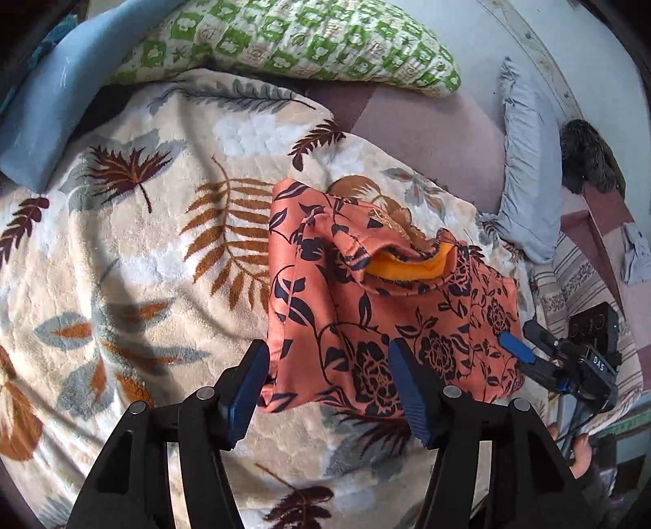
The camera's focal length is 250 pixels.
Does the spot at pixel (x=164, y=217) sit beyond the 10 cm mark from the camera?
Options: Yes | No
Yes
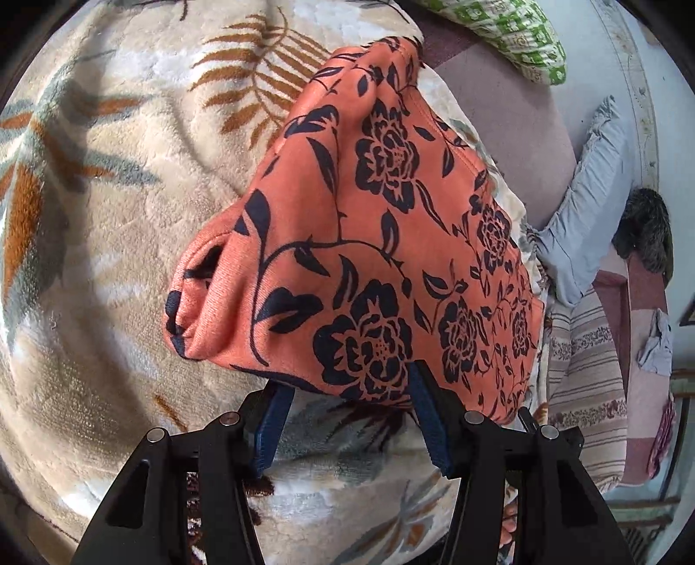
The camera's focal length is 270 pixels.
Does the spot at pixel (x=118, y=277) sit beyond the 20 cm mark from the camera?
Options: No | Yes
No
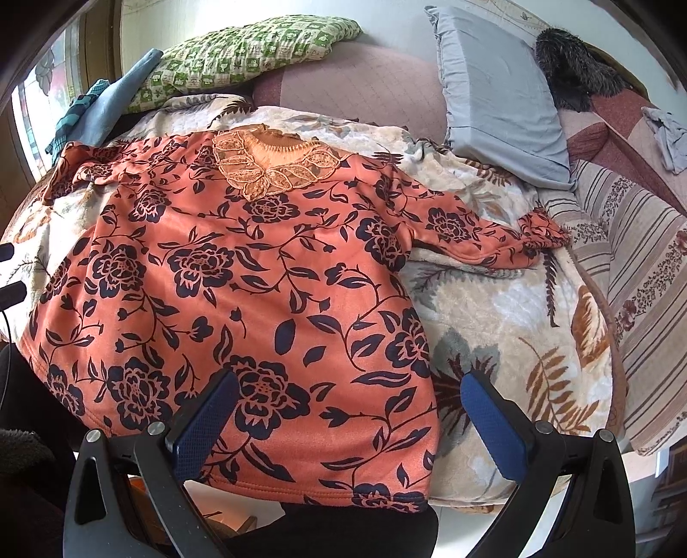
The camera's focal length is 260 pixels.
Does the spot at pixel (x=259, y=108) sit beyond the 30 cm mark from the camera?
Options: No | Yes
Yes
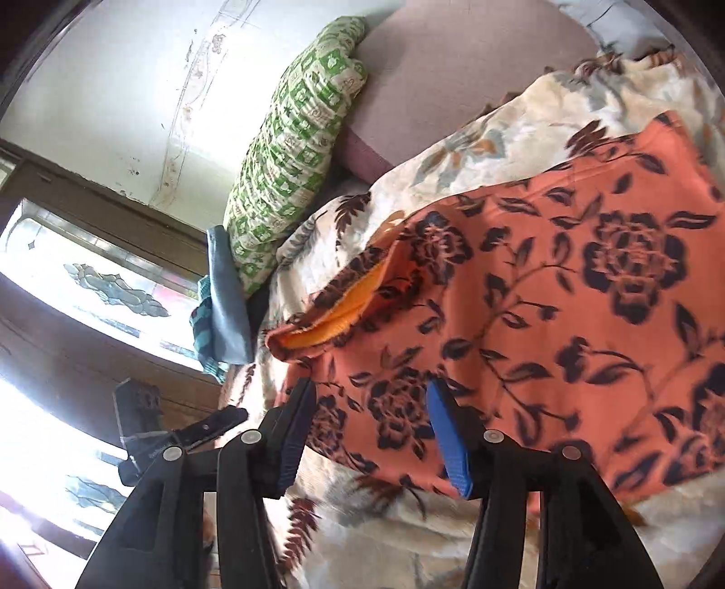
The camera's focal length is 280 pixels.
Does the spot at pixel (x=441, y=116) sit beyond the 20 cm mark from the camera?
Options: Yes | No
Yes
